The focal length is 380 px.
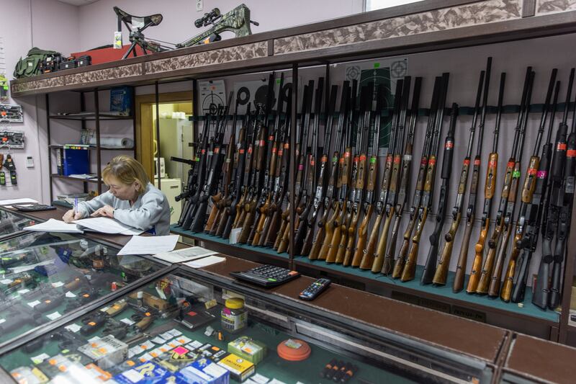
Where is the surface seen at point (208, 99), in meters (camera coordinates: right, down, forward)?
(-0.76, -0.88, 3.61)

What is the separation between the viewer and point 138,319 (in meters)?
1.08

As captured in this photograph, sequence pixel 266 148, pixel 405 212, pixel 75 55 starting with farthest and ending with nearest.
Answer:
pixel 75 55, pixel 266 148, pixel 405 212

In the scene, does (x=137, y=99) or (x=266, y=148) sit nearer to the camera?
(x=266, y=148)

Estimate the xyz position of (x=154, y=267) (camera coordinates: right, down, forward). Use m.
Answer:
(-0.45, 0.25, 1.25)

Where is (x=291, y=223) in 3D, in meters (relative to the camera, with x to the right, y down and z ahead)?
(0.03, 0.21, 2.50)

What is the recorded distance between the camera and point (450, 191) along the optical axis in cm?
238

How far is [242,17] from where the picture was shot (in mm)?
2648

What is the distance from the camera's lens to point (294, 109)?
234cm

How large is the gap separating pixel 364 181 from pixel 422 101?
653 mm

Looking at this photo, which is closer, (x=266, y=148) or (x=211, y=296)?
(x=211, y=296)

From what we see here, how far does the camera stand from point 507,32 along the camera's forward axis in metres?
1.55

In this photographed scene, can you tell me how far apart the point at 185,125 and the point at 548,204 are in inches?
181

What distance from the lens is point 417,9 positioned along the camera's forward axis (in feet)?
5.75

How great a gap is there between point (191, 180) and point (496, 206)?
2475 millimetres

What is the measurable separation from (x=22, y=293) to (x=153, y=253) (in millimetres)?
428

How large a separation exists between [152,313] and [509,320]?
2047 millimetres

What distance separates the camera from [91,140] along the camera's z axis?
4.81 metres

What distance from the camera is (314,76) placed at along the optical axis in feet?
9.70

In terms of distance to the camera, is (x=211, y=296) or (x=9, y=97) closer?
(x=211, y=296)

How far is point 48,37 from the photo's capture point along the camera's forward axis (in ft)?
15.6

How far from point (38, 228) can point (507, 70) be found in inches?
103

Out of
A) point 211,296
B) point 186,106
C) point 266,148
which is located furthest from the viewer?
point 186,106
